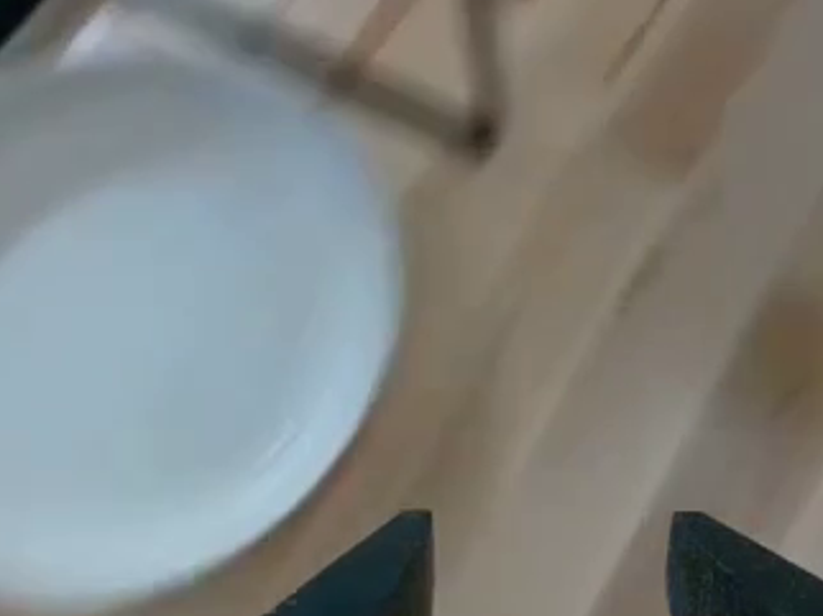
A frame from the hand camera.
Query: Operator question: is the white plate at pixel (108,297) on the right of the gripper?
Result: No.
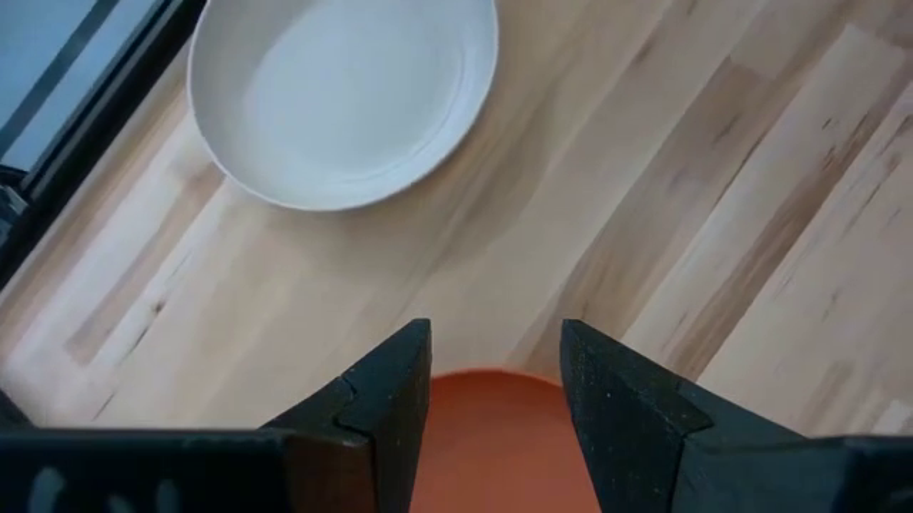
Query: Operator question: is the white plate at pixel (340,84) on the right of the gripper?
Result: No.
